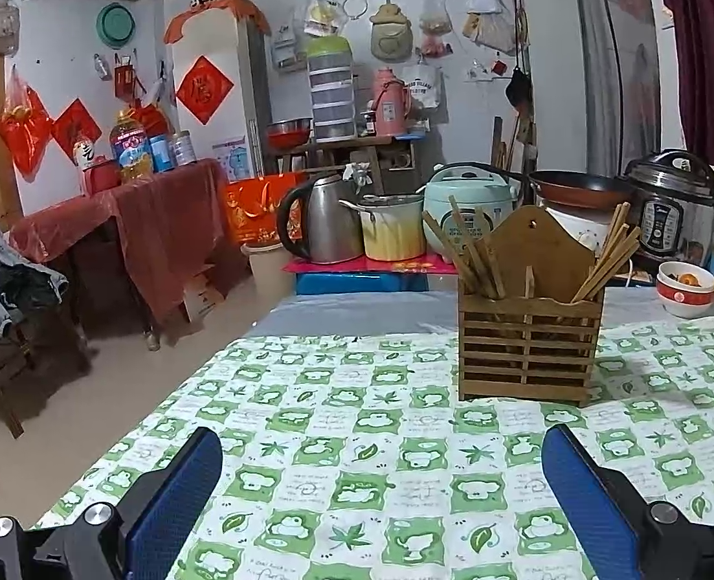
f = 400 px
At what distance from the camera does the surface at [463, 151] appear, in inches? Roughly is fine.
87 inches
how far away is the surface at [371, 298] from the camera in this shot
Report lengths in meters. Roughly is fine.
0.78 meters
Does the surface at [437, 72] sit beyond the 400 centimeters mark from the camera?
no
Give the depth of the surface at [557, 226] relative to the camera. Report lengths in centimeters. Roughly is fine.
37 centimeters
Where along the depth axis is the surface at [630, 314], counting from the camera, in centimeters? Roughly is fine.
54 centimeters
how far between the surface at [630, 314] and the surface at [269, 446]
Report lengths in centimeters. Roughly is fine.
58 centimeters
